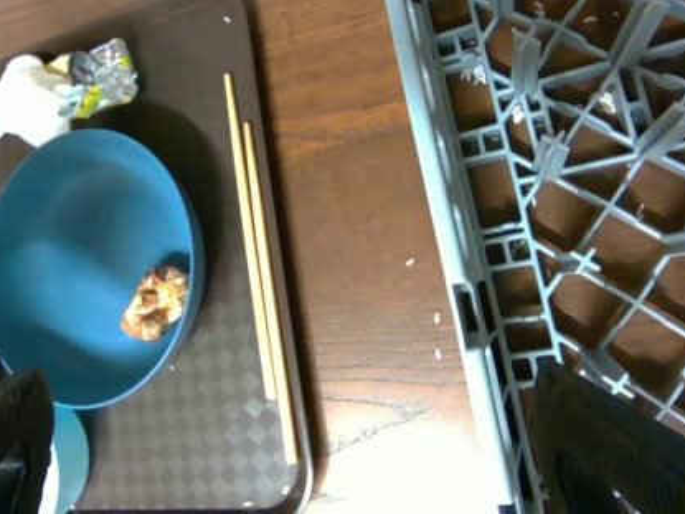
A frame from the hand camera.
Please estimate how far the bowl at 93,222 lies ahead of the gripper tips along its pointing axis. Use cm. Return JSON.
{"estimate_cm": 32.7}
L/R offset to the bowl at 93,222 from the tips? Use cm. Return JSON. Use signs: + is left.
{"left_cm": 17.0}
